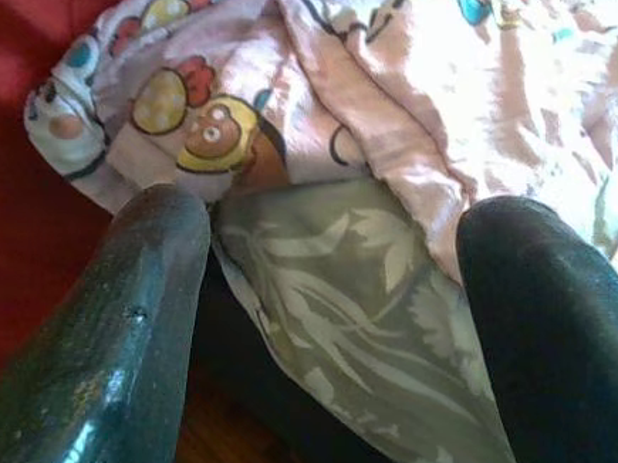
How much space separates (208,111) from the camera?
471 millimetres

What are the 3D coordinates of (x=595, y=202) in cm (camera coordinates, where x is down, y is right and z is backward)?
(-2.4, 23.8, -48.3)

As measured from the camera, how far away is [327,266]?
48.9 centimetres

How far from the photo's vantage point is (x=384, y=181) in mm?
450

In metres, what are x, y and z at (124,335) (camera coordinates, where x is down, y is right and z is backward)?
(0.011, -0.020, -0.061)

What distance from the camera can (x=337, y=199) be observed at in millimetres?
477

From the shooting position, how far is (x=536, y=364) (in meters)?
0.08

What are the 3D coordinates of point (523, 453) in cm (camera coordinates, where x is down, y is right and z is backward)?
(3.1, 3.0, -8.3)

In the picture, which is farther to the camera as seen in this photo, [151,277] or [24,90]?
[24,90]

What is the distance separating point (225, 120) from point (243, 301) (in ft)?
0.66

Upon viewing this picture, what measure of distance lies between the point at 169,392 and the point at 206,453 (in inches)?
29.07

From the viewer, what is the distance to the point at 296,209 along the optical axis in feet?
1.62

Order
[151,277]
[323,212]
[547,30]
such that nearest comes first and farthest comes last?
[151,277]
[323,212]
[547,30]

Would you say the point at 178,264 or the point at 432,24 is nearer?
the point at 178,264

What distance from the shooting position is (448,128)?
45.4cm

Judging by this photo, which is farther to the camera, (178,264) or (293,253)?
(293,253)

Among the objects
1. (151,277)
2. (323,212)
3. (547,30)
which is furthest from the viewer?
(547,30)

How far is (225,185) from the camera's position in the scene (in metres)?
0.48

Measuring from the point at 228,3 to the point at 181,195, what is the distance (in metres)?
0.54

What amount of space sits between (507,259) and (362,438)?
0.50 meters

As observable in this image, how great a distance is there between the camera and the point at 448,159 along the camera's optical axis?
448mm

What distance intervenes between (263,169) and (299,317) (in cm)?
14.0

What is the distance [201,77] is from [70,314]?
47.2 cm
